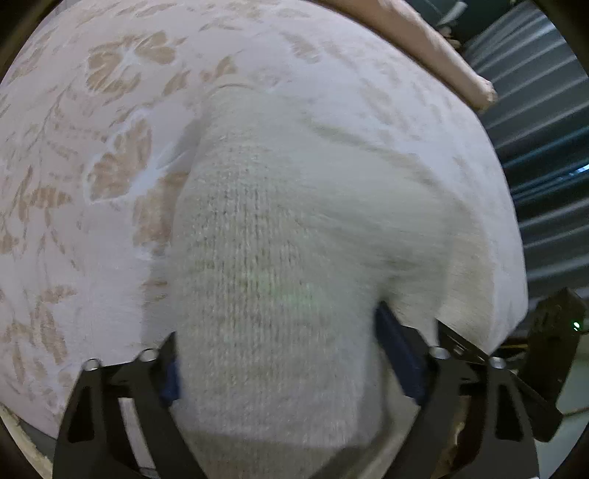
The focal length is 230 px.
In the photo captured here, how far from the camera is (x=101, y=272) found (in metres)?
0.095

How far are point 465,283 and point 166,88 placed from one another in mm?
397

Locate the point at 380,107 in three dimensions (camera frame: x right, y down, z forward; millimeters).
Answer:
(113, -189, 251)

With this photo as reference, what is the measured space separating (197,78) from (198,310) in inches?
7.85

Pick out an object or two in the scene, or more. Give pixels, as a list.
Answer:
- peach bolster (423, 41)
- cream knit sweater (276, 221)
- flowered bedspread (74, 240)

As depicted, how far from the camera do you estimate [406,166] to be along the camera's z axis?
0.232m

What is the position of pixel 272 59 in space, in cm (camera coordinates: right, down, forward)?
(-2.6, -21.3, 19.3)

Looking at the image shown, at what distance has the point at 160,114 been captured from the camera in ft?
0.426

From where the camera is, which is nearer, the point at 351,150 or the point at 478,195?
the point at 351,150

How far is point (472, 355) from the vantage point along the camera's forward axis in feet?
0.343

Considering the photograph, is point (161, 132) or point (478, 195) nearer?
point (161, 132)

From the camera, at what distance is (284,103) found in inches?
7.01

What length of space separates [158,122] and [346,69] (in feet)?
0.873

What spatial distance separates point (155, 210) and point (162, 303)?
5.6 centimetres

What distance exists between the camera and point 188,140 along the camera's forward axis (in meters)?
0.136

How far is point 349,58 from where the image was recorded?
0.266 metres

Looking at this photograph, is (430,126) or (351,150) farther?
(430,126)

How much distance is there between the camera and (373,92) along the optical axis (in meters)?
0.258
